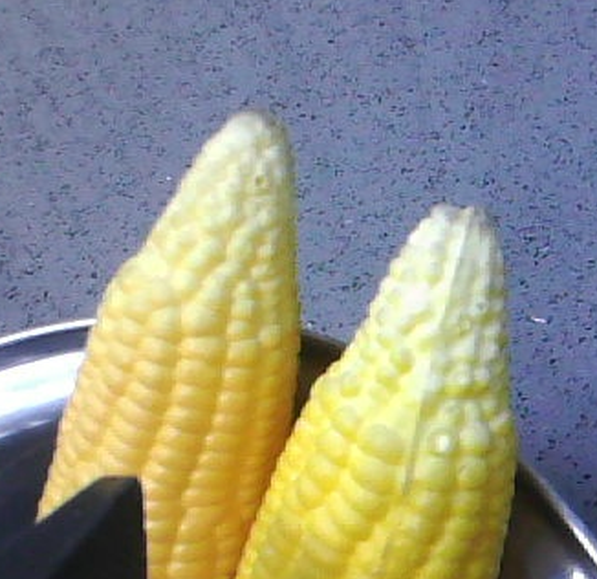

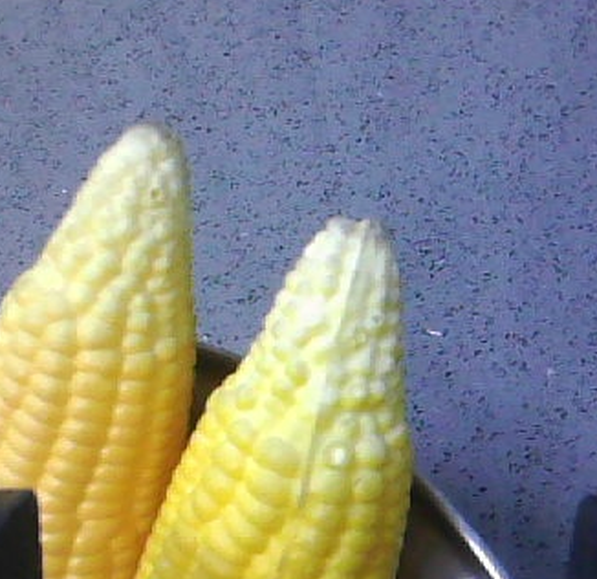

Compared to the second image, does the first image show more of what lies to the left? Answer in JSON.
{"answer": "yes"}

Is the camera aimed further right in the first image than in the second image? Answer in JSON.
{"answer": "no"}

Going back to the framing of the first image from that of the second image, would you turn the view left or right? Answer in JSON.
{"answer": "left"}

